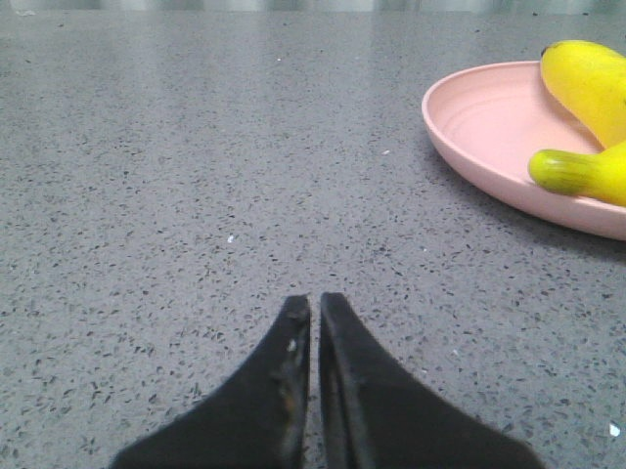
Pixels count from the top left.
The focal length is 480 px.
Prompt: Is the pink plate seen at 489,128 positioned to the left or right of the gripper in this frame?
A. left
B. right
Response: B

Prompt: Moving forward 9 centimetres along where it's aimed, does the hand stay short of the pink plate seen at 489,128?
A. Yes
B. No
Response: A

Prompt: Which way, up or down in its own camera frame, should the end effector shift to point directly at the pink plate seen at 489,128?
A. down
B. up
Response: B

